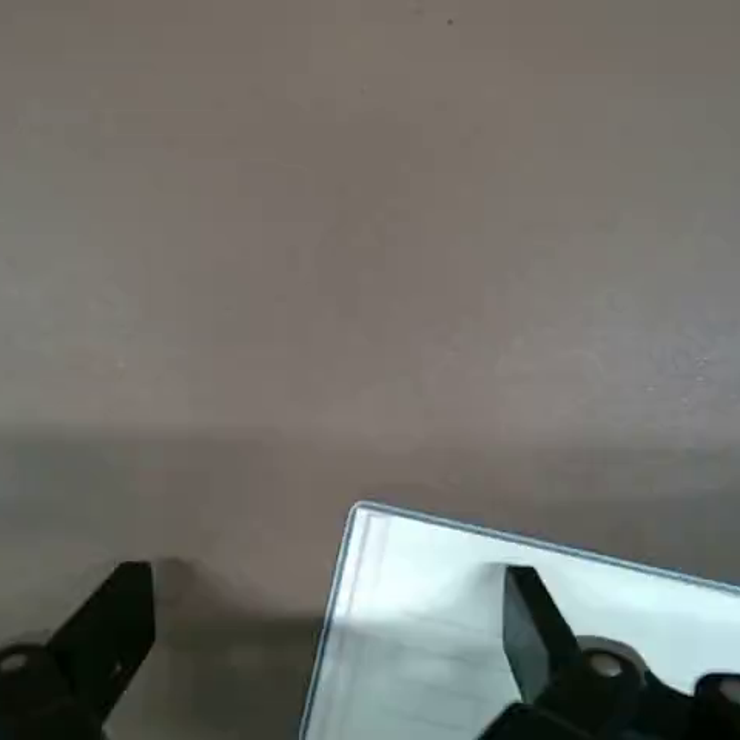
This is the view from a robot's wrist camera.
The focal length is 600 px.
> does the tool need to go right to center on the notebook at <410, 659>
Yes
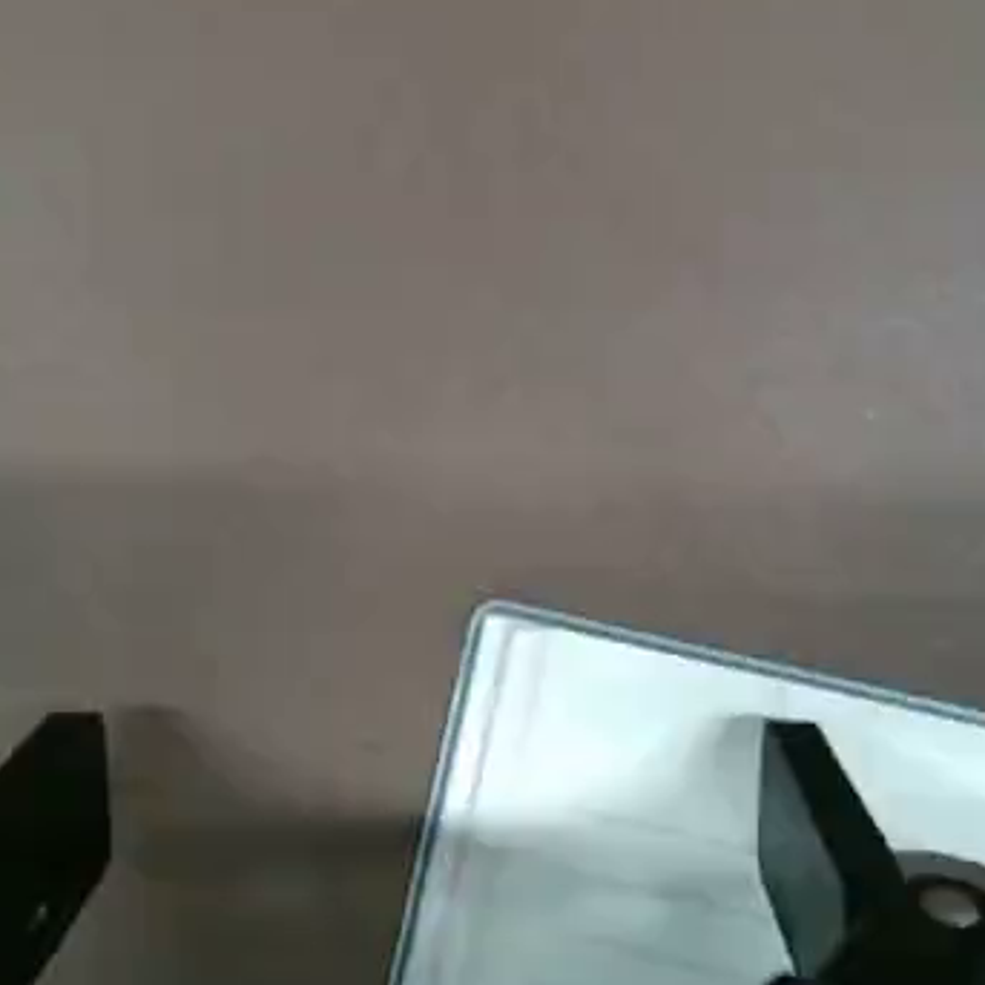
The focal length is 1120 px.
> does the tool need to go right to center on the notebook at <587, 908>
Yes
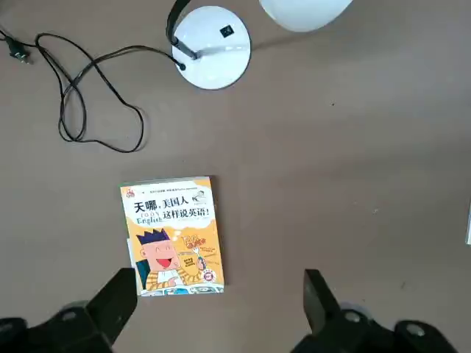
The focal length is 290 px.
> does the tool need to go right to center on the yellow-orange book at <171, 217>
No
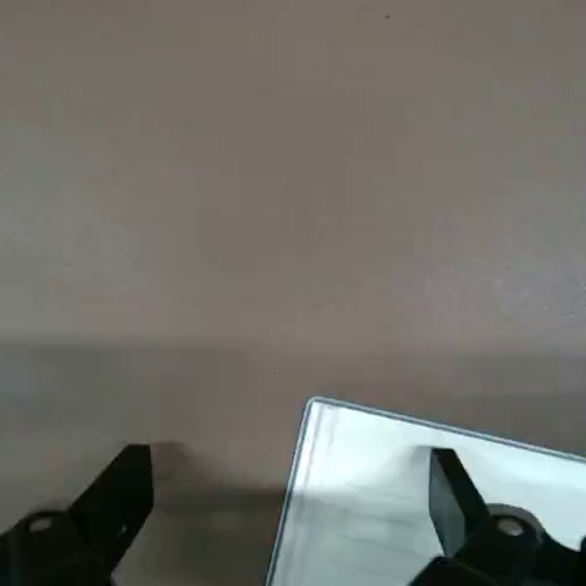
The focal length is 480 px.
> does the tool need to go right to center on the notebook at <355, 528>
Yes
